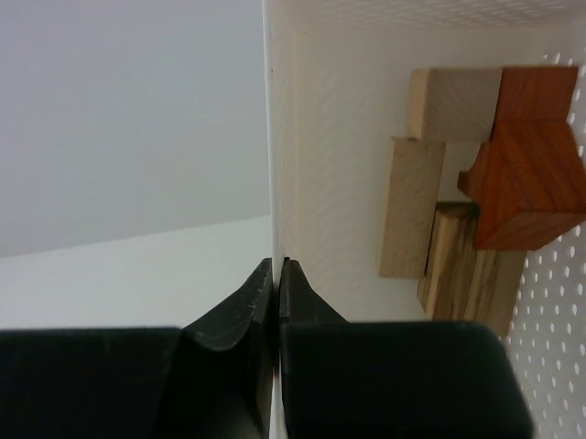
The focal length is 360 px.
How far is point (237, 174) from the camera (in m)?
0.677
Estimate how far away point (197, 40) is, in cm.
49.9
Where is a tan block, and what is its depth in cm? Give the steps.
Location: (409, 203)
Edges: (386, 205), (433, 212)
Apparent span = √((433 - 386)² + (212 - 205)²) = 48 px
True span ≈ 3.0 cm
Distance from the camera = focal length × true span / apparent span = 360 × 3.0 / 48 = 22.5 cm
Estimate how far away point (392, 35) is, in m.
0.198
